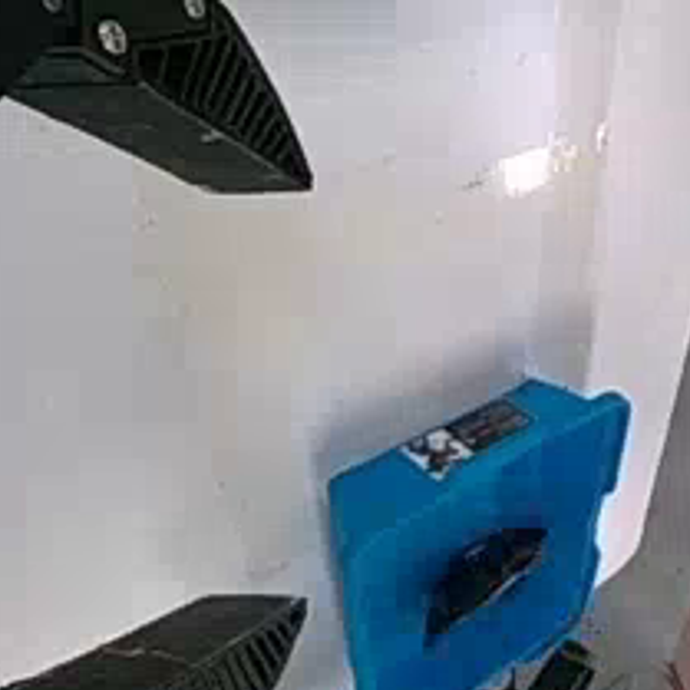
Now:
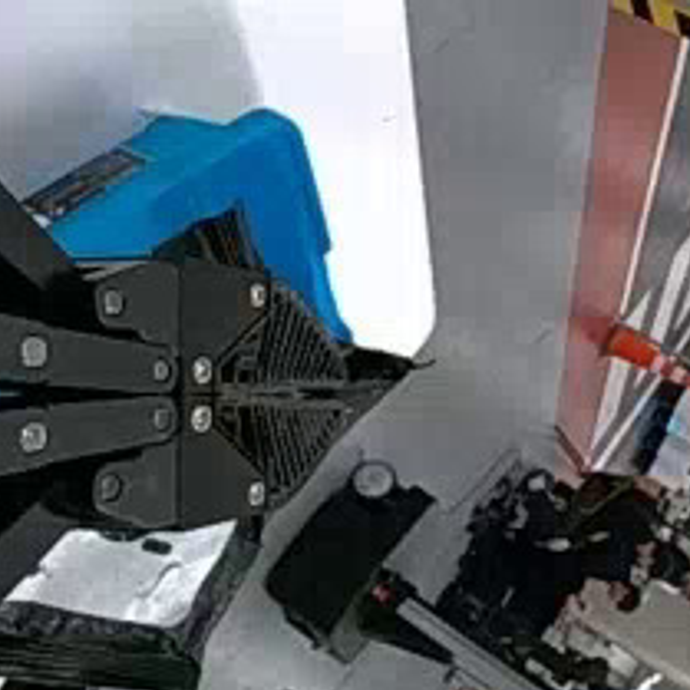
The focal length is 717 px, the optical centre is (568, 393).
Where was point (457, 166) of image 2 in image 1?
hidden
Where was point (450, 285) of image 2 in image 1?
hidden
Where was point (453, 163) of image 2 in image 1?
hidden
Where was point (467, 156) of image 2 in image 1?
hidden
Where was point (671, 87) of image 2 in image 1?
out of view
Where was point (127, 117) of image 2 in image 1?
[514, 378]
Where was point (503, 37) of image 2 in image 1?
out of view
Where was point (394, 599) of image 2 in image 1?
out of view
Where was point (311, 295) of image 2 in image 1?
[584, 521]
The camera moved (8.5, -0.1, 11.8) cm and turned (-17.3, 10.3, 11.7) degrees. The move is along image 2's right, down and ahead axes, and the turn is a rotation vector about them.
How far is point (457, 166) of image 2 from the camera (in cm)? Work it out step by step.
In image 1: hidden, so can't triangulate
Depth by eye ≈ 226.4 cm
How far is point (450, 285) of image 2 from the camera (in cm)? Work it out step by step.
In image 1: hidden, so can't triangulate
Depth by eye ≈ 264.6 cm
